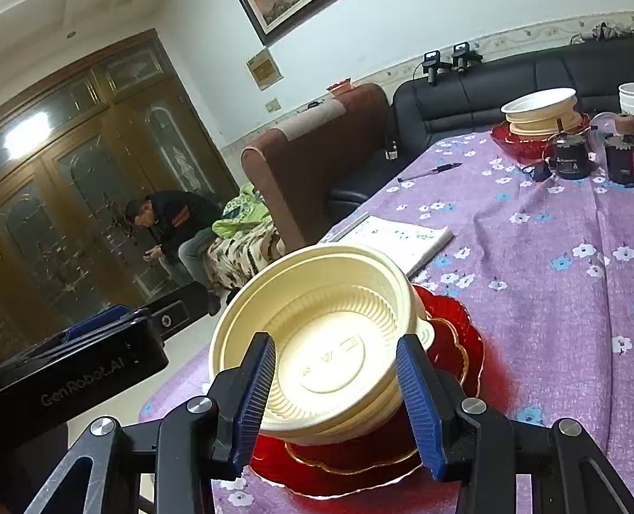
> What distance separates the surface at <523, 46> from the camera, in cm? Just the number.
116.7
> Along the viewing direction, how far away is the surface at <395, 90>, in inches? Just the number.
72.0
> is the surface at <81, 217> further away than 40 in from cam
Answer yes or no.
yes
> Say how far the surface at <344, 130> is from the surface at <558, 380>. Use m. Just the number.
1.644
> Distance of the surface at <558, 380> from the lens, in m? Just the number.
0.185
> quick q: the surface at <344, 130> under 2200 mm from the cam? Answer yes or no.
yes
